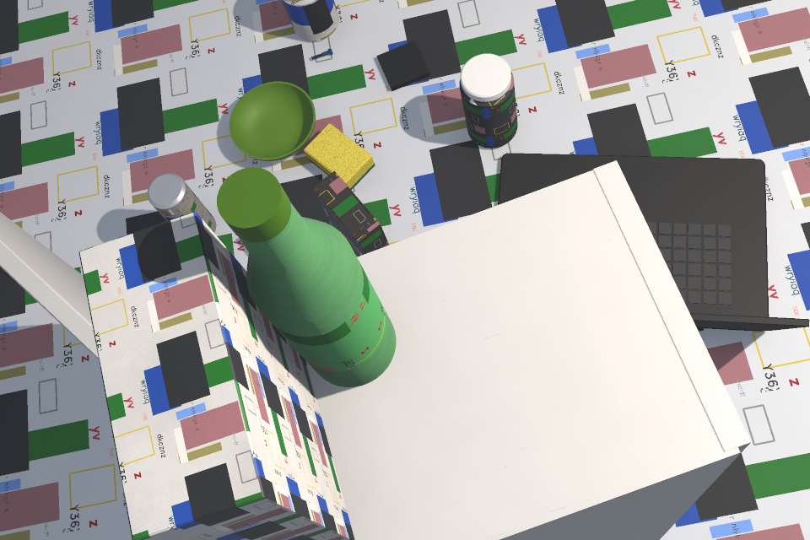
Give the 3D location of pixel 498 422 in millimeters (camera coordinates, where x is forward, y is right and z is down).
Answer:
(618, 59, 96)

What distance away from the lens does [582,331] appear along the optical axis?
631mm

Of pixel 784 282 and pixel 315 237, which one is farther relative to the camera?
pixel 784 282

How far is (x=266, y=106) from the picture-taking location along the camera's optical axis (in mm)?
1472

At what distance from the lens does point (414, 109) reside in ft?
4.730

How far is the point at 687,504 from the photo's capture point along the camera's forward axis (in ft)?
2.626

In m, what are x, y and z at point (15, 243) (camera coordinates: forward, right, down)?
(0.810, -0.322, -0.022)

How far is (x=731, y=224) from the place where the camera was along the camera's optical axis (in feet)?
4.244

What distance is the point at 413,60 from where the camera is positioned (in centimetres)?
146.1

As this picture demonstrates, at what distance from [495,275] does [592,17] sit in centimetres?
91.0

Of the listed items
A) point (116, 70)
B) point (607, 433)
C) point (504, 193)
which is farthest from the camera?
point (116, 70)

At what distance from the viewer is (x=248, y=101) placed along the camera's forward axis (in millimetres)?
1462

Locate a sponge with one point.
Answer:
[339, 155]

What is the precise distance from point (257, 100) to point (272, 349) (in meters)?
0.975

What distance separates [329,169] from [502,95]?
27.4 cm

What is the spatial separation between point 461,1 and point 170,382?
1.165 meters

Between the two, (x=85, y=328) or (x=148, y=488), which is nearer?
(x=148, y=488)

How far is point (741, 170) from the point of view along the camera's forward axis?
4.327 feet

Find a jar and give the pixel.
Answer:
(488, 100)
